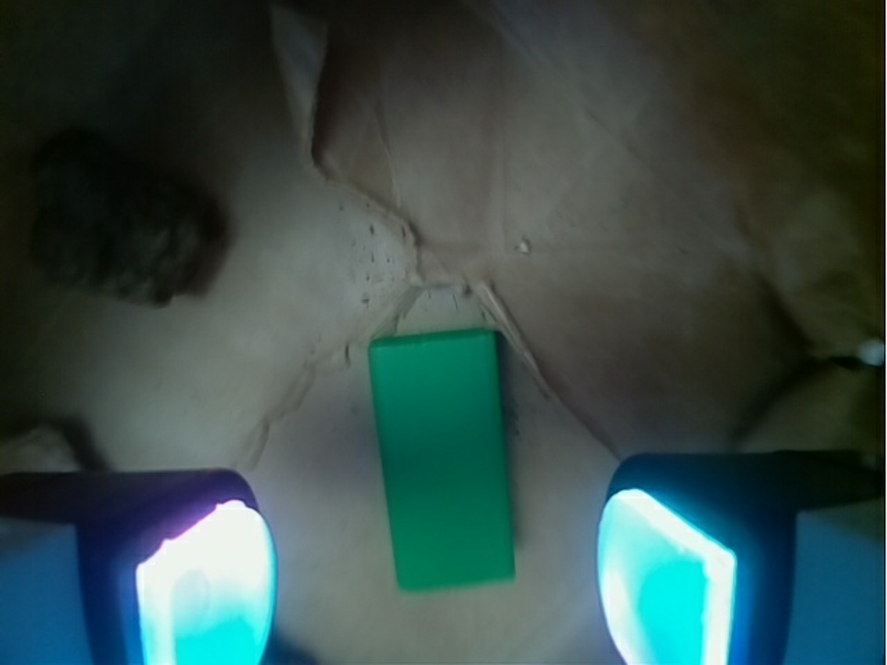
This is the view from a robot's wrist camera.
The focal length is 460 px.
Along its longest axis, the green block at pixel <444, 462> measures 6 cm.
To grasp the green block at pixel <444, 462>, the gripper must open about 3 cm.
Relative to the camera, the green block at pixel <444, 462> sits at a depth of 10 cm.
